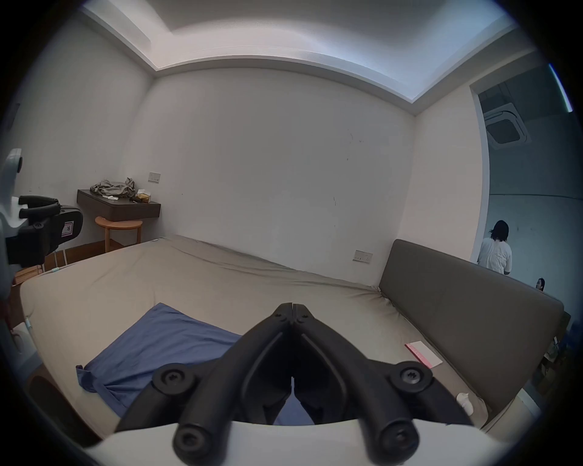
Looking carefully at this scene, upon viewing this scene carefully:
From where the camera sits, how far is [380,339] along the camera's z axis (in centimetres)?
69.8

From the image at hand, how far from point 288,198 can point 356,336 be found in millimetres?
1105

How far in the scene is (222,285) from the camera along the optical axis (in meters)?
0.876

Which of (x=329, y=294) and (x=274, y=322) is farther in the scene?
(x=329, y=294)

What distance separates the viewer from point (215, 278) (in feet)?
3.034

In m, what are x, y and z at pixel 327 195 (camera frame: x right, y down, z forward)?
(0.305, -0.317, 1.398)

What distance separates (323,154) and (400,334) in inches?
56.35

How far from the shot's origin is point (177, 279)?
29.97 inches

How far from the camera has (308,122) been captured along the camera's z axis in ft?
4.302

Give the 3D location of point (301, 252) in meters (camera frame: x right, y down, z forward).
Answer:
(0.089, 0.162, 1.461)

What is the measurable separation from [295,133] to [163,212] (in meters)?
1.469

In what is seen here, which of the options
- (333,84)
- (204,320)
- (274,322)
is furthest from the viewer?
(333,84)

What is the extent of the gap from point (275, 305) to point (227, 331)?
1.093 ft

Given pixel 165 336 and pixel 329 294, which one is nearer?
pixel 165 336

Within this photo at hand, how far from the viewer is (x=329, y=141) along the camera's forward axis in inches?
52.59

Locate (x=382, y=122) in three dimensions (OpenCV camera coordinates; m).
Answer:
(0.886, -1.081, 1.303)

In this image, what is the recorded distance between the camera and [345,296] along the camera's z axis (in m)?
1.156

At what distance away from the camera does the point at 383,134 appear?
1.320 metres

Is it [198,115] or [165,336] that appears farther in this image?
[198,115]

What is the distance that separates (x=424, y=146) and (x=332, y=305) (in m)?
1.592

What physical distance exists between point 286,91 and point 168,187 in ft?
4.765

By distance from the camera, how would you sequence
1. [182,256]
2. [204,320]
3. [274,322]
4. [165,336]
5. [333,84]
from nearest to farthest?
[274,322], [165,336], [204,320], [182,256], [333,84]

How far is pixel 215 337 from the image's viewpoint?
1.631 feet
